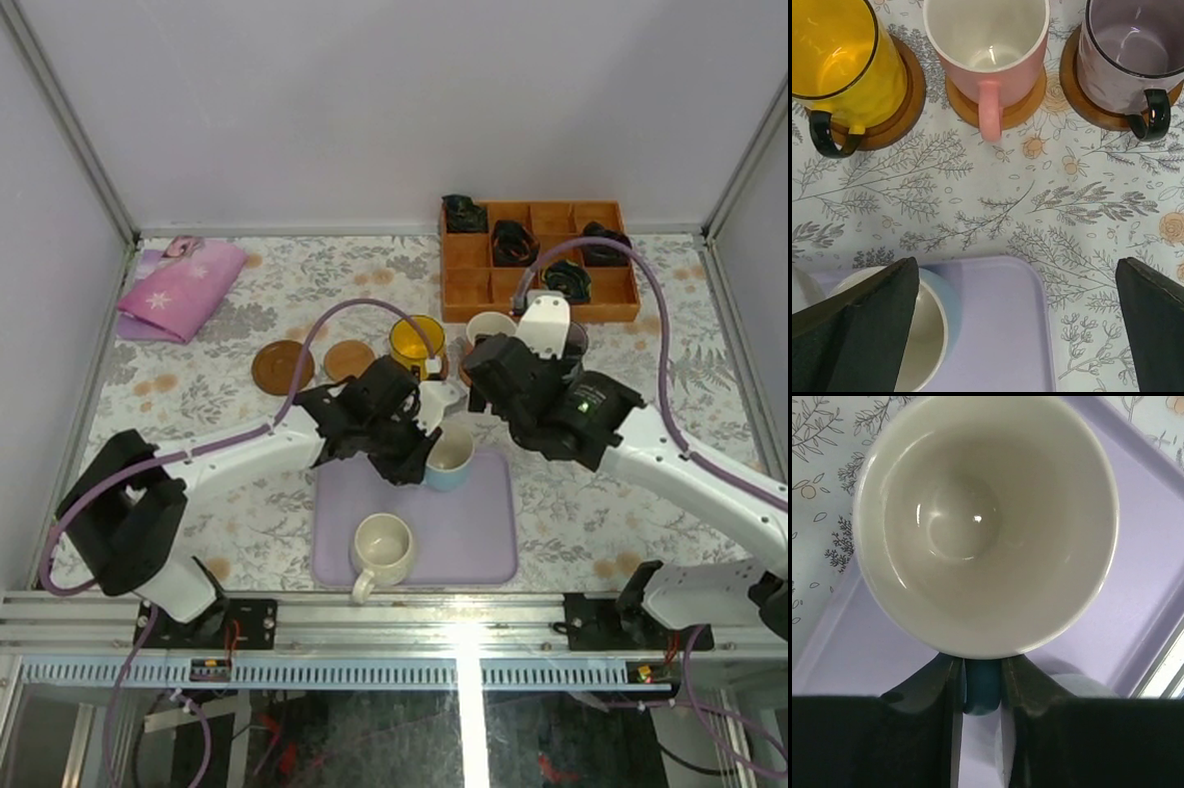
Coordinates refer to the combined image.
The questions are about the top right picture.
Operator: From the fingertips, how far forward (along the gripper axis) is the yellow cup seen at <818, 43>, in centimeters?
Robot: Roughly 24 cm.
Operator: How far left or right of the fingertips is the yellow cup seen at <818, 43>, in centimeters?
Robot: 16 cm to the left.
